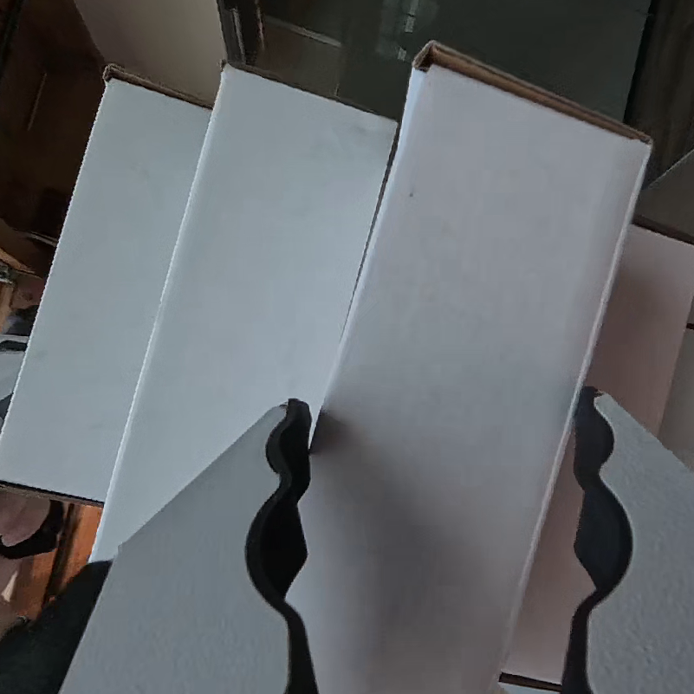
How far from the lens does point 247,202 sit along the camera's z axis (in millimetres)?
212

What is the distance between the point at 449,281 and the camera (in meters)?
0.148

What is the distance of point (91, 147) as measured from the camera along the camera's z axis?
28.4 centimetres

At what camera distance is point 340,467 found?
14.6 centimetres

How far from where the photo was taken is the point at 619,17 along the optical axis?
15.875ft

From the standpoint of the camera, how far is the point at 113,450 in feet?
0.845
